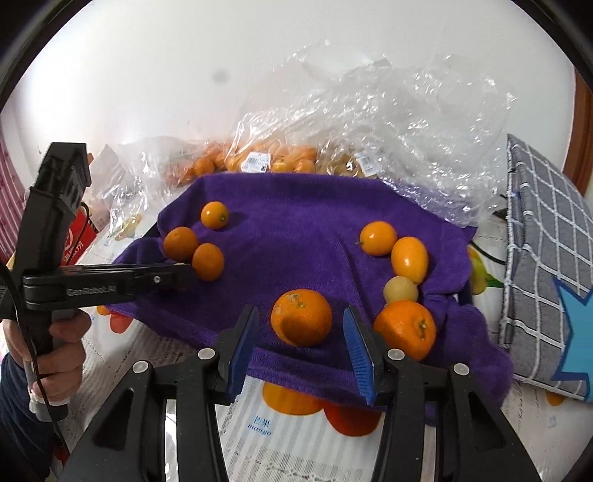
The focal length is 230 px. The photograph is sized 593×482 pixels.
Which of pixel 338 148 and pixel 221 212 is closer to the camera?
pixel 221 212

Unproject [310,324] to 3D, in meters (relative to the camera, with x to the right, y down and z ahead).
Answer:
(0.006, 0.044, 0.136)

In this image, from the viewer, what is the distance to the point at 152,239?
23.2 centimetres

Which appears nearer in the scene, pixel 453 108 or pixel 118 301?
pixel 118 301

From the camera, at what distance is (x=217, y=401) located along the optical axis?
0.204 ft

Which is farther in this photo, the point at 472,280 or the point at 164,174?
the point at 164,174

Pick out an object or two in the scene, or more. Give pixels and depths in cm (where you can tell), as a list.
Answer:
- pale fruit (401, 289): 15.0 cm
- grey checked bag (545, 237)
- orange (301, 318): 13.7 cm
- towel (297, 230): 24.2 cm

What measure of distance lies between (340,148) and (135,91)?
586 millimetres

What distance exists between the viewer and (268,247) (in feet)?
0.754

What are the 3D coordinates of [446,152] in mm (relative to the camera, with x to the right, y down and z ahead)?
(164, -113, 201)

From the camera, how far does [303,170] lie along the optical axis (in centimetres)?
31.1

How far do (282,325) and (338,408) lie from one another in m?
0.068

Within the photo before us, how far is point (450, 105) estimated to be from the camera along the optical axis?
0.549ft

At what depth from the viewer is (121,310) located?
0.616 ft

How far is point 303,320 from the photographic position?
13.6 centimetres

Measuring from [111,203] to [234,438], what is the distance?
0.631m

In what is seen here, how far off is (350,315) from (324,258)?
10.4cm

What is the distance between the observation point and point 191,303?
19.2 cm
